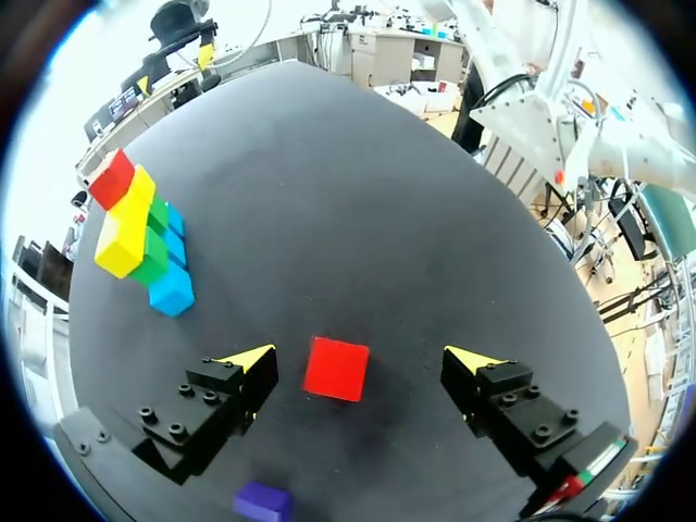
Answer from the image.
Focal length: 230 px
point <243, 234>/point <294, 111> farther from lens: Point <294, 111>
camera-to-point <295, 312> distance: 15 cm
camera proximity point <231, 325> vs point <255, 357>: Point <255, 357>
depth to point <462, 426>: 12 cm
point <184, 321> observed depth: 15 cm
